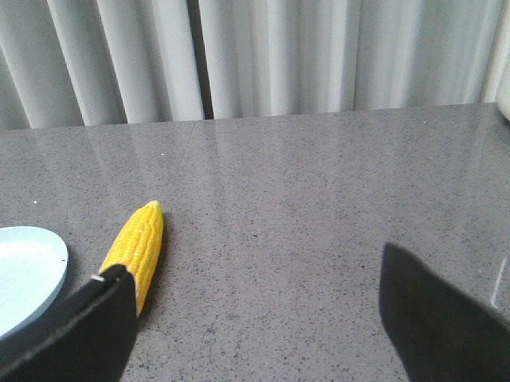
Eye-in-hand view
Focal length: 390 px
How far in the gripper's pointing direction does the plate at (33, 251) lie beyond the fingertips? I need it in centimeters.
Around 30.4 centimetres.
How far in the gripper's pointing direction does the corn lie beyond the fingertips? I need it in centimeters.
Around 24.5 centimetres.
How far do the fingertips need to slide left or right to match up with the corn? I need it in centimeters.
12.1 centimetres left.
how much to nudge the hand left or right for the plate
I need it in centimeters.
26.1 centimetres left.
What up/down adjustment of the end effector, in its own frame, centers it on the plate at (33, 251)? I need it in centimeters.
16.7 centimetres down.
